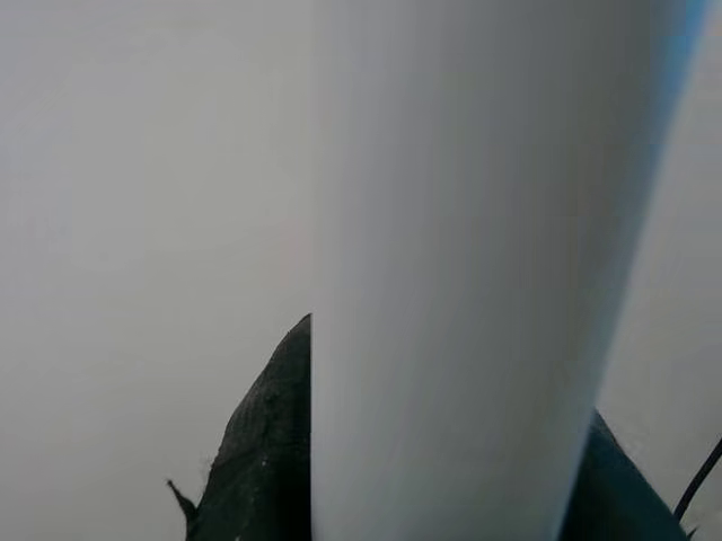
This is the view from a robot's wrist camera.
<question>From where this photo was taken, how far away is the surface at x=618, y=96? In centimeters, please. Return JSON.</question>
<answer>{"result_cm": 5.3}</answer>
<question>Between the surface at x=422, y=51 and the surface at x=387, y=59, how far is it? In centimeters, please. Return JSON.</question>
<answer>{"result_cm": 1.7}</answer>
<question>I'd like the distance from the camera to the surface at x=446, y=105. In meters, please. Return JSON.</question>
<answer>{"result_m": 0.053}</answer>
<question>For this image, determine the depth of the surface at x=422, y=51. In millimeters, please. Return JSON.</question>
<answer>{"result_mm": 46}</answer>
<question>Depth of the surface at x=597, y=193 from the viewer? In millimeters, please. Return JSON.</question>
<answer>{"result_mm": 64}</answer>
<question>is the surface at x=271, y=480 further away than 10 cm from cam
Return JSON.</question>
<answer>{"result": false}</answer>
